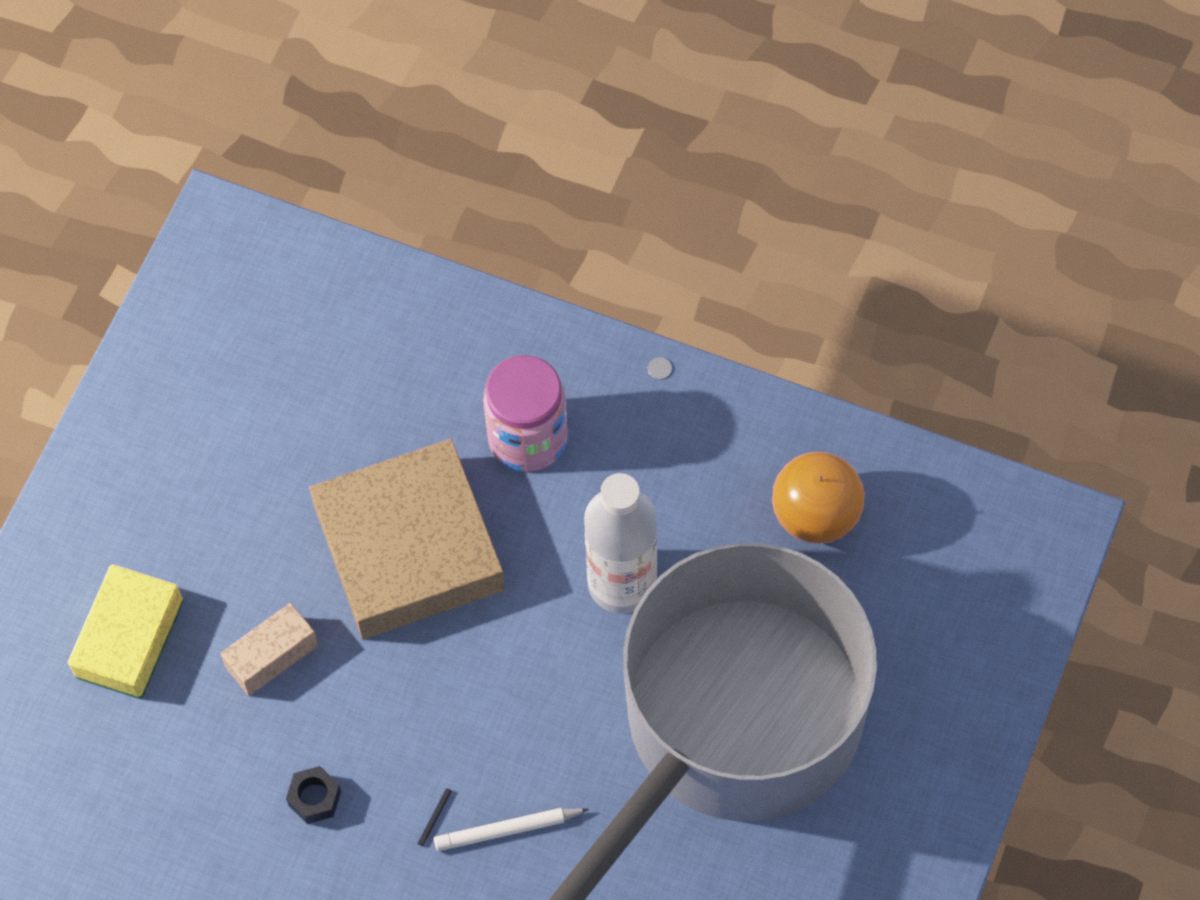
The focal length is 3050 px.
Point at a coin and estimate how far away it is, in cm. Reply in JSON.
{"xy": [659, 368], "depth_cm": 264.1}
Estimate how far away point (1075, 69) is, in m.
3.548
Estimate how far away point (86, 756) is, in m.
2.503
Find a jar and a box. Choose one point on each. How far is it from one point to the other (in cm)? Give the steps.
Jar: pixel (525, 413), depth ≈ 251.8 cm
Box: pixel (269, 649), depth ≈ 250.4 cm
Offset across the image ≈ 28.6 cm
Depth offset = 251.8 - 250.4 = 1.4 cm
Straight-line distance = √(offset across the image² + depth offset²) = √(28.6² + 1.4²) = 28.6 cm
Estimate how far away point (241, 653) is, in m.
2.503
